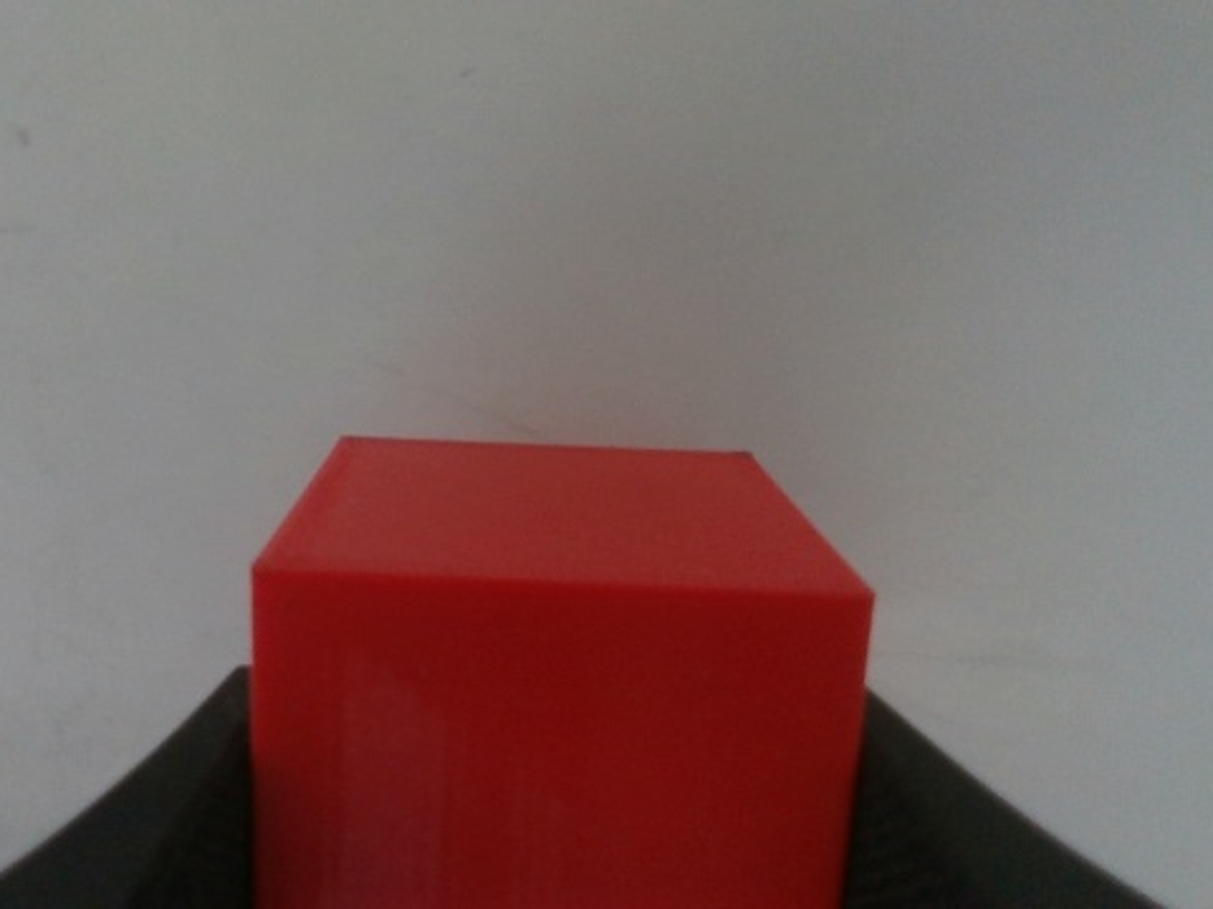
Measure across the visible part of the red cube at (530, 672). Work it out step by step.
Real span ≈ 5.2 cm
Edges: (253, 672), (865, 672)
Apparent span = 865 − 253 = 612 px
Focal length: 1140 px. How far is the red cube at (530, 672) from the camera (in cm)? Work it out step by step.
Distance = focal length × real span / apparent span = 1140 × 5.2 / 612 = 9.7 cm
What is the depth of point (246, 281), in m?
0.165
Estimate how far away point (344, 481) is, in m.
0.130
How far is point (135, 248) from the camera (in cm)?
16.6
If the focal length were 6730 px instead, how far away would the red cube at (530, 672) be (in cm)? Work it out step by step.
Distance = focal length × real span / apparent span = 6730 × 5.2 / 612 = 57.2 cm
